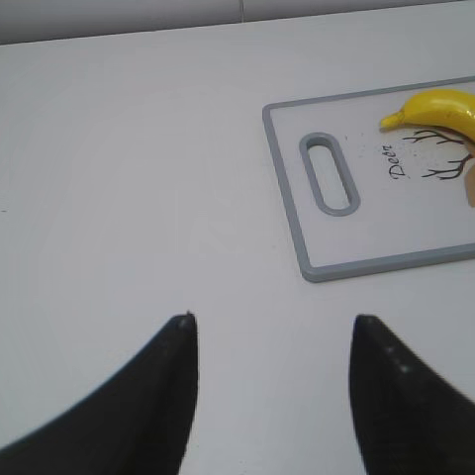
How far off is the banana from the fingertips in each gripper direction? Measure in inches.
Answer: Right 7.4 inches, up 0.3 inches, forward 14.7 inches.
